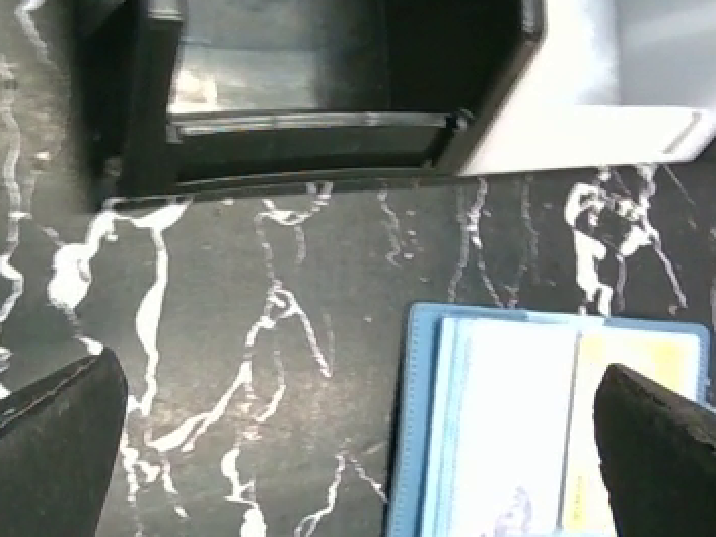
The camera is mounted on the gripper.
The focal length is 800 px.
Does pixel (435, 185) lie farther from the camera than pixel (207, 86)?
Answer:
Yes.
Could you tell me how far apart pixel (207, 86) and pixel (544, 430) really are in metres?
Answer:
About 0.194 m.
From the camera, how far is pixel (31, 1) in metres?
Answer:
About 0.242 m.
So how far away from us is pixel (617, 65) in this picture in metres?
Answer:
About 0.354 m.
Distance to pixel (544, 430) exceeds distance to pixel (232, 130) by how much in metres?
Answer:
About 0.106 m.
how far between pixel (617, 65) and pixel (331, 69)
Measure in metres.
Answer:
About 0.143 m.
